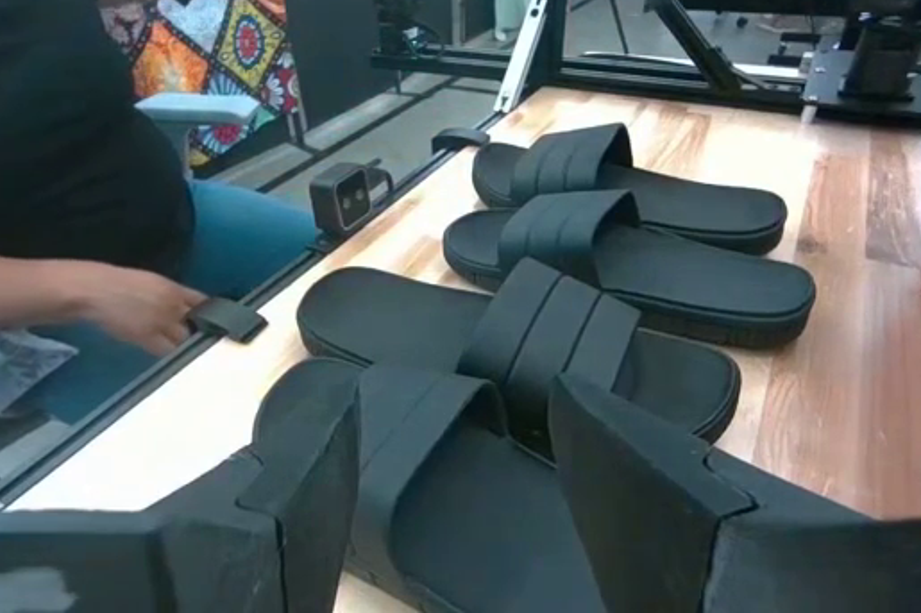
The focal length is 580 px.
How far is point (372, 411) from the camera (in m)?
0.255
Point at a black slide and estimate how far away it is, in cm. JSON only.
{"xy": [728, 217], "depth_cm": 42.6}
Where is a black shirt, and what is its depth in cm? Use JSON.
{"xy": [0, 156], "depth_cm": 49.9}
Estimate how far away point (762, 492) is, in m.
0.063
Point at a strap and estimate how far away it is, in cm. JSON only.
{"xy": [557, 167], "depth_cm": 45.8}
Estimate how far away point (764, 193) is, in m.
0.443
